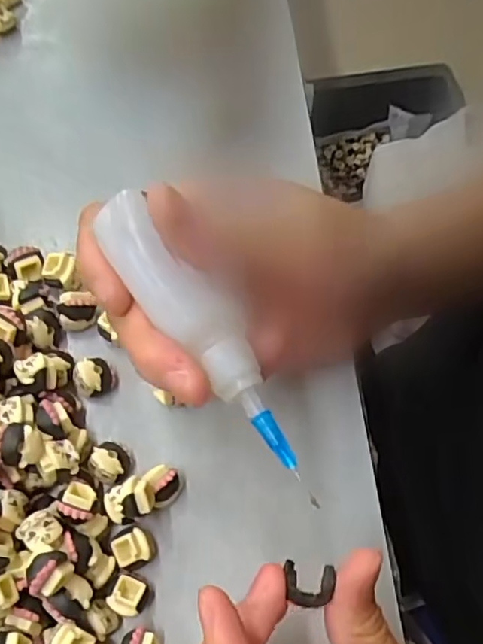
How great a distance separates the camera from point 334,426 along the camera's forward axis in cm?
25.9

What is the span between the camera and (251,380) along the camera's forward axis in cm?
16.8

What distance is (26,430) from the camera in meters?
0.21

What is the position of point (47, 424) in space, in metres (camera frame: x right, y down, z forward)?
(-0.076, 0.042, 0.224)

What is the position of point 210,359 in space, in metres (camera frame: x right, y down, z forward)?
(-0.009, 0.013, 0.169)

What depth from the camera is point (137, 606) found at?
0.21m

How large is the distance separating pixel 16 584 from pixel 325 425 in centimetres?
14.2

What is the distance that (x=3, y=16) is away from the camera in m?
0.32

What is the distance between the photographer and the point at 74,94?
12.66 inches

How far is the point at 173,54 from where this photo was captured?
0.33m

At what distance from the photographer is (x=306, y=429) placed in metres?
0.26

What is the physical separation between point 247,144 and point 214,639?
0.26 metres

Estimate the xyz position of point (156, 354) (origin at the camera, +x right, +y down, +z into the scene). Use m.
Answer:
(-0.024, 0.011, 0.164)

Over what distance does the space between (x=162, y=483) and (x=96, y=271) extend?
9.2 cm

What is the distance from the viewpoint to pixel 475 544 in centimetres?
34.2
